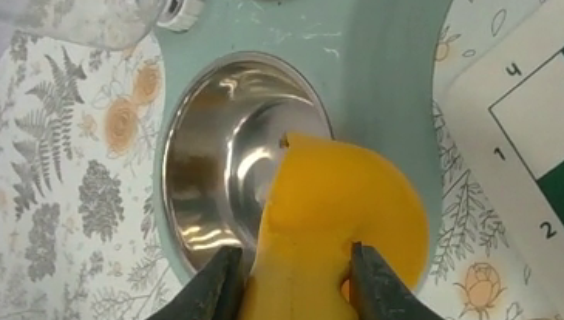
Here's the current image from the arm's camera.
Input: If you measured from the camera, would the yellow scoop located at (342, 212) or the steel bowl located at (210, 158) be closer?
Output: The yellow scoop.
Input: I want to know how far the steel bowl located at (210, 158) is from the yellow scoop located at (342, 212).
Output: 7.4 in.
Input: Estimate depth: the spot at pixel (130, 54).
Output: 18.8 in.
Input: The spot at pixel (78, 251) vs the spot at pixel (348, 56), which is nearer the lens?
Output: The spot at pixel (348, 56).
